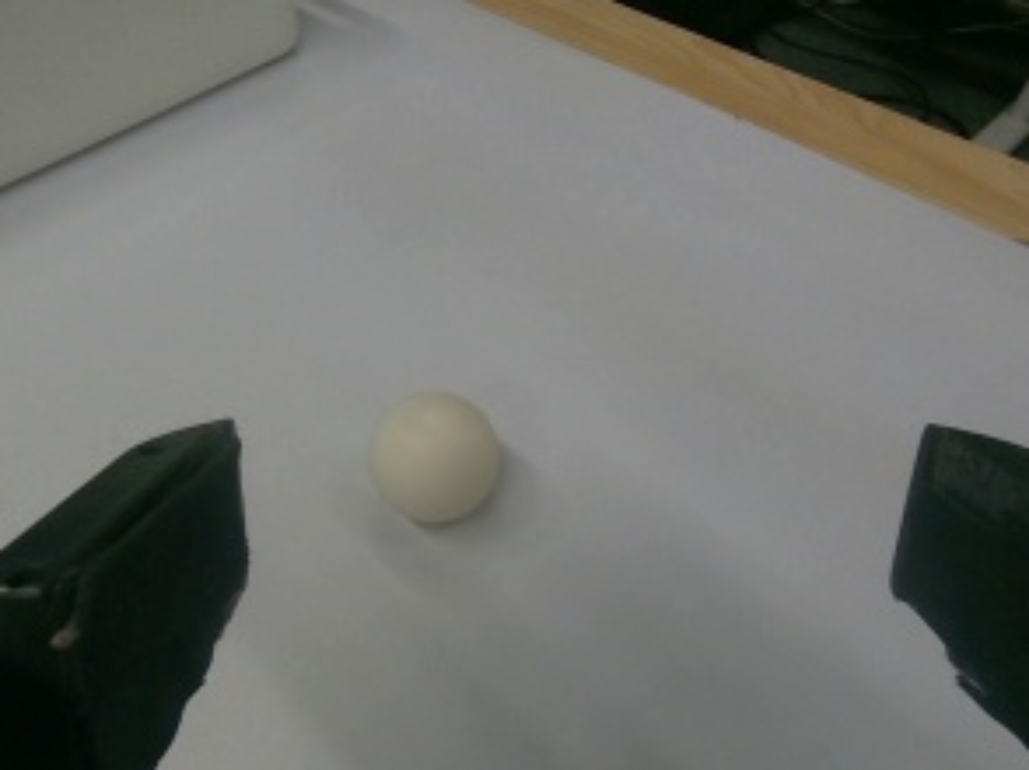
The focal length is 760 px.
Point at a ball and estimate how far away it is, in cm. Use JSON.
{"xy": [432, 460], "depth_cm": 21.9}
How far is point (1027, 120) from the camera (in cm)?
141.5
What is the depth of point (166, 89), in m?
0.371
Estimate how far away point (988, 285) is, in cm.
31.3
